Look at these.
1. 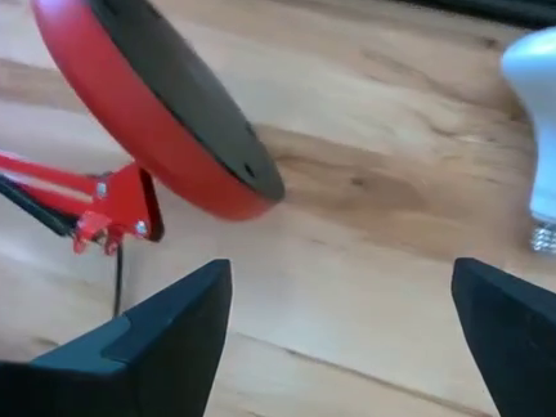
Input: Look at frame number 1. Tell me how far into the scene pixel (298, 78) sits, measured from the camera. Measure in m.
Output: Approx. 0.283 m
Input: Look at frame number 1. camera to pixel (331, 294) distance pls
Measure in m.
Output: Approx. 0.265 m
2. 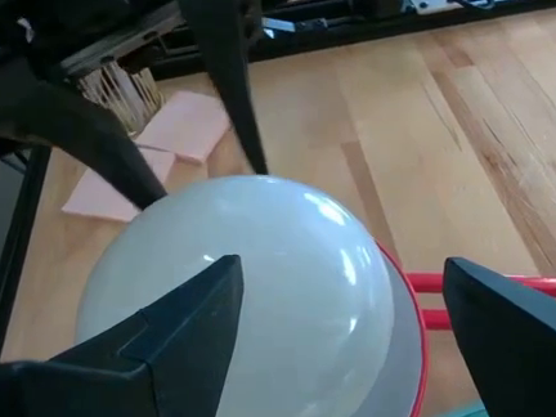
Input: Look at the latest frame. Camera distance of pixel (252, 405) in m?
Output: Approx. 0.108 m
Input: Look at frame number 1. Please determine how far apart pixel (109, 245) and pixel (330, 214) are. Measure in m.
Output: Approx. 0.132 m
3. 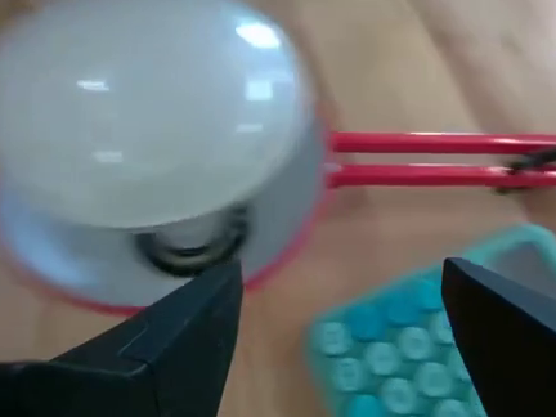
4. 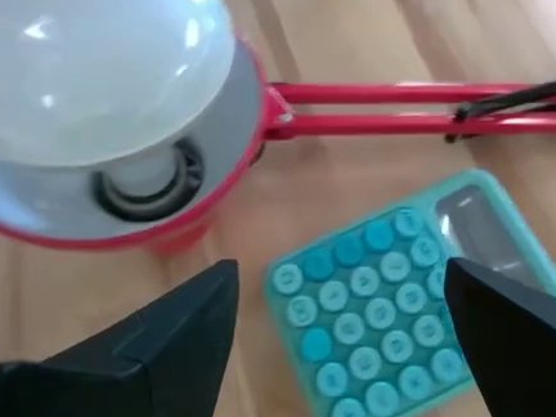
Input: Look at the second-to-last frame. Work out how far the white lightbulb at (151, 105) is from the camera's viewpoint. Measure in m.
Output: Approx. 0.121 m
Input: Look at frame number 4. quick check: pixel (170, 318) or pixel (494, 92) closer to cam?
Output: Pixel (170, 318)
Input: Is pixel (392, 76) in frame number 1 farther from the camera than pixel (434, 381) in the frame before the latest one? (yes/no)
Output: Yes
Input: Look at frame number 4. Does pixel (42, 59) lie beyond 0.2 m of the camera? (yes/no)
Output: No
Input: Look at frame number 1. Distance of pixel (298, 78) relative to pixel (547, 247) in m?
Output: Approx. 0.187 m
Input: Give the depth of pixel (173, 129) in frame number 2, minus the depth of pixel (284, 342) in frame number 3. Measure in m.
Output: 0.161 m
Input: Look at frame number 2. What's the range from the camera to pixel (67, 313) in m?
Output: Approx. 0.322 m
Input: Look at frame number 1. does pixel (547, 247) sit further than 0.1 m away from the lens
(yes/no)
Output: Yes
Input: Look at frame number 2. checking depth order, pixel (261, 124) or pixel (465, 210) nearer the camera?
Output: Pixel (465, 210)
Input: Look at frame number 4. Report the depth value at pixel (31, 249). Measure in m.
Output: Approx. 0.296 m
